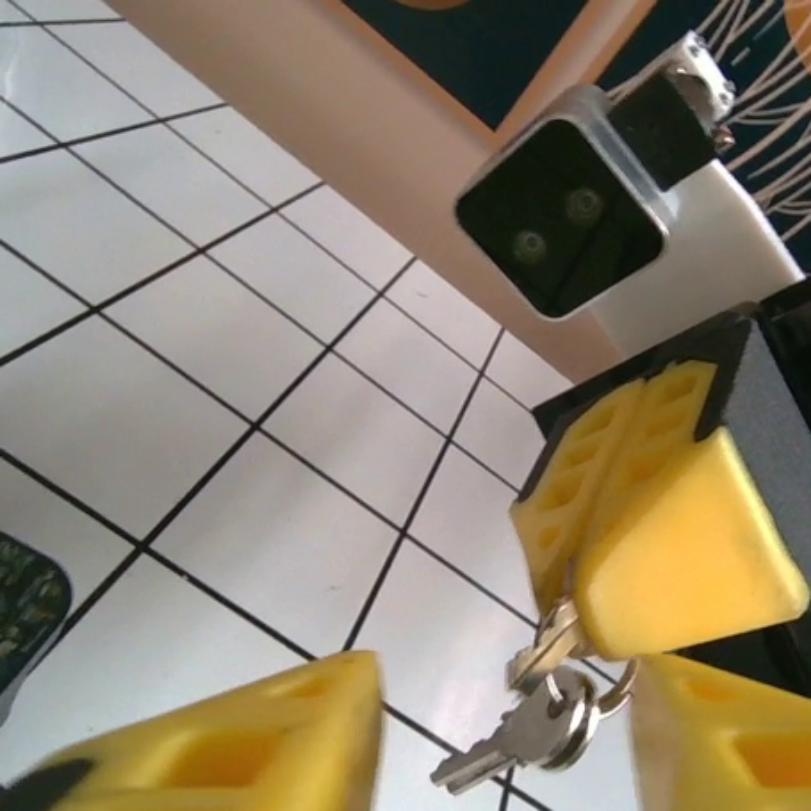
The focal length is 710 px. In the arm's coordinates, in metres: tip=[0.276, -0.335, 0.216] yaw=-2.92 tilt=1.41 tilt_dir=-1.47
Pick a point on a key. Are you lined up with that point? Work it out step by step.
Key: pixel (540, 729)
Going straight down, the gripper lands: below the picture
Gap right in the picture ≈ 0.017 m
Gap up in the picture ≈ 0.006 m
Picture right, in the arm's axes = (cos(yaw), sin(yaw)) = (cos(-2.92), sin(-2.92)) = (-0.976, -0.220)
Picture up, in the arm's axes = (-sin(yaw), cos(yaw)) = (0.220, -0.976)
Move = gap right * picture right + gap up * picture up = 0.017 * (-0.976, -0.220) + 0.006 * (0.220, -0.976) = (-0.015, -0.010) m
Target = tip + move = (0.276, -0.335) + (-0.015, -0.010) = (0.261, -0.345) m
Length of the move = sqrt((-0.015)^2 + (-0.010)^2) = 0.018 m
Lined up (within 0.02 m)? 0.018 < 0.02, so yes
